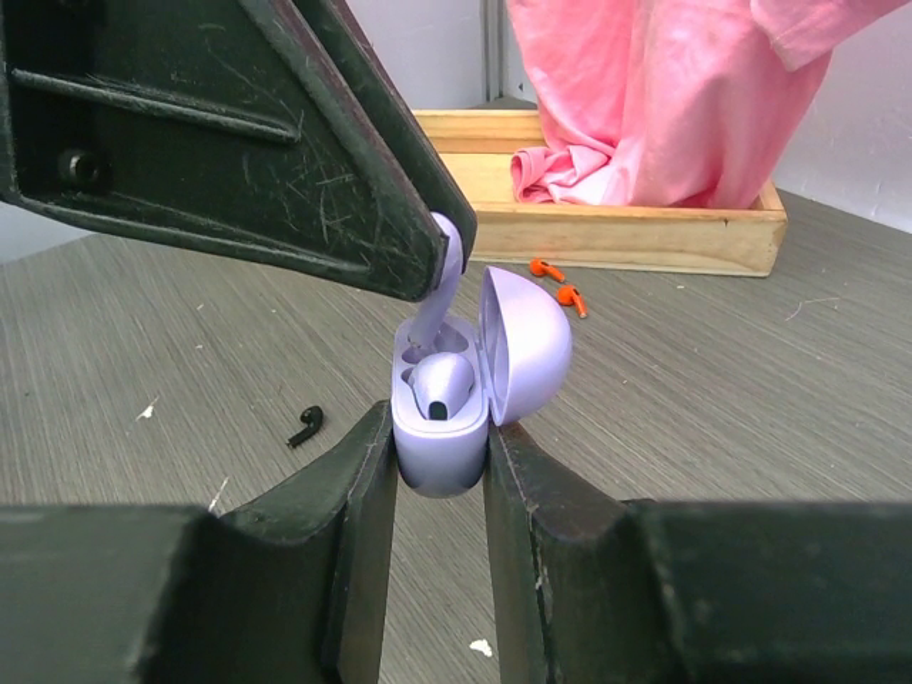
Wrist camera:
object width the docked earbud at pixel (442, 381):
0.5 in
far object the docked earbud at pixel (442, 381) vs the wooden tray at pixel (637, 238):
the wooden tray
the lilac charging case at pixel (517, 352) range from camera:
4.3 in
